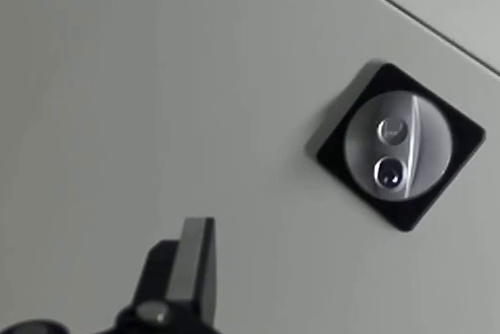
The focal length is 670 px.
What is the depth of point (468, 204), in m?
0.47
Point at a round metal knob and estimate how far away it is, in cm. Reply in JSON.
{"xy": [399, 146], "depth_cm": 47.4}
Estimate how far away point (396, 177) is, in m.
0.47
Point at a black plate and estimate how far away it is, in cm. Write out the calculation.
Position in the image: (467, 136)
Edge pixels: (345, 104), (448, 185)
Size in the image = sqrt((448 - 345)**2 + (185 - 104)**2) = 131 px
Actual size ~ 9.6 cm
Distance = focal length * actual size / size in the image = 670 * 9.6 / 131 = 49.1 cm
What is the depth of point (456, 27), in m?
0.48
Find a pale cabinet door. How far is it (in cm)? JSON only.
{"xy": [35, 101], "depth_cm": 62.3}
